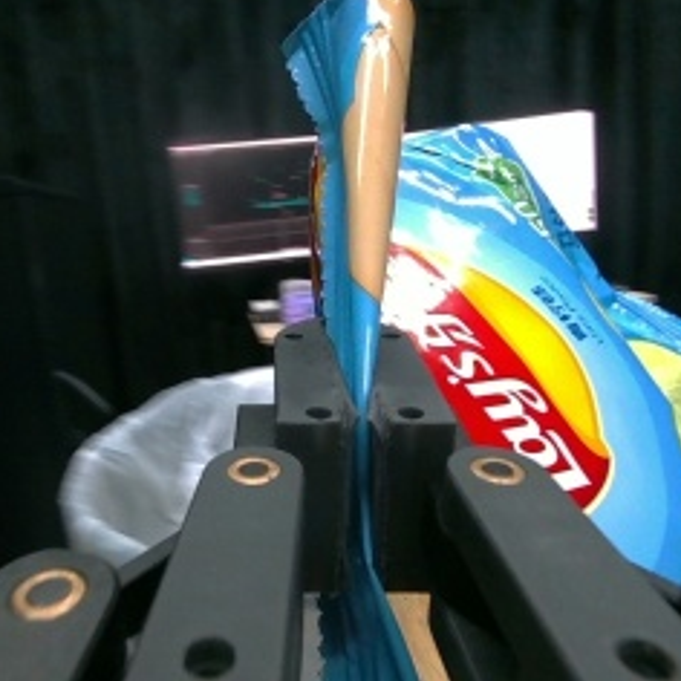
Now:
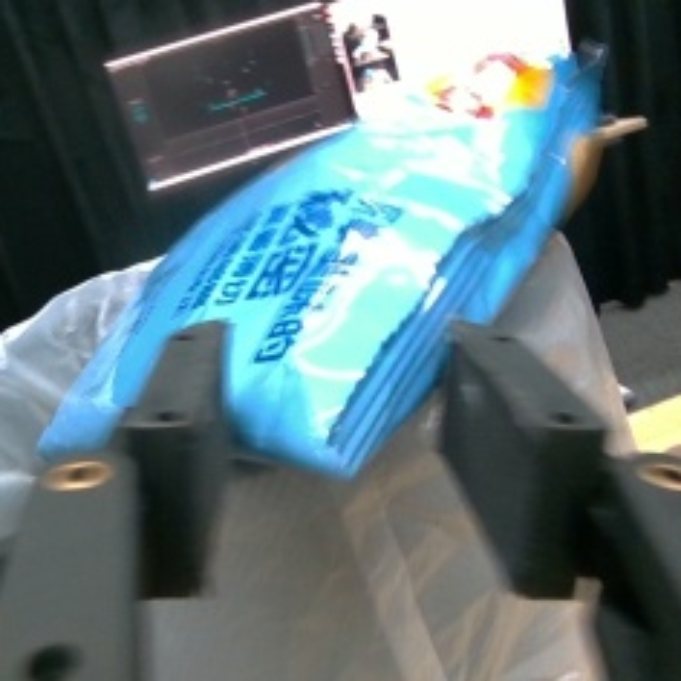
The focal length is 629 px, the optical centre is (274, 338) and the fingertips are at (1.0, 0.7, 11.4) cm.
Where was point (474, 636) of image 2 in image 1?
out of view
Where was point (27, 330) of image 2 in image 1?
[147, 422]
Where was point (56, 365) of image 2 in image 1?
[159, 451]
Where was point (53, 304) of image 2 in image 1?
[165, 401]
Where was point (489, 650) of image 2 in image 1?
out of view
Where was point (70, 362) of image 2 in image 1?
[169, 451]
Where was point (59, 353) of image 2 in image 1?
[165, 445]
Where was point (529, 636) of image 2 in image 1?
out of view
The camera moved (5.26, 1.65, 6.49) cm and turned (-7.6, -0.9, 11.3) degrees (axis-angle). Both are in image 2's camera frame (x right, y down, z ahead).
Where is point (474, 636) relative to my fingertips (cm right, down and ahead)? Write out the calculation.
Match in image 1: out of view, so can't triangulate
Depth ≈ 15.2 cm
Right of the camera = (x − centre x) × depth / focal length = (474 − 274) × 15.2 / 629 = 4.8 cm
Down from the camera = (y − centre y) × depth / focal length = (636 − 338) × 15.2 / 629 = 7.2 cm
Offset = (right, down, depth) − fingertips = (4.8, 7.2, 15.2) − (1.0, 0.7, 11.4) = (3.8, 6.5, 3.8) cm
Between the fingers? no
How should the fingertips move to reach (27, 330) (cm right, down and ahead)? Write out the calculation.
Match in image 1: (147, 422)
Lens distortion: small
Corrected for the turn = (147, 422) rotated by (7.6, 0.9, -11.3) degrees = (169, 360)
Disparity in x = 169 − 27 = 142 px
Pixels from centre = 169 − 274 = -105 px
Depth = (focal length × move right − pixels from centre × move ahead) / disparity = (629 × 5.26 − (-105) × 6.49) / 142 = (3308.54 − (-681.45)) / 142 = 3989.99 / 142 = 28.1 cm
Right of the camera = (x − centre x) × depth / focal length = (27 − 274) × 28.1 / 629 = -11.0 cm
Down from the camera = (y − centre y) × depth / focal length = (330 − 338) × 28.1 / 629 = -0.4 cm
Offset = (right, down, depth) − fingertips = (-11.0, -0.4, 28.1) − (1.0, 0.7, 11.4) = (-12.0, -1.1, 16.7) cm
Between the fingers? no
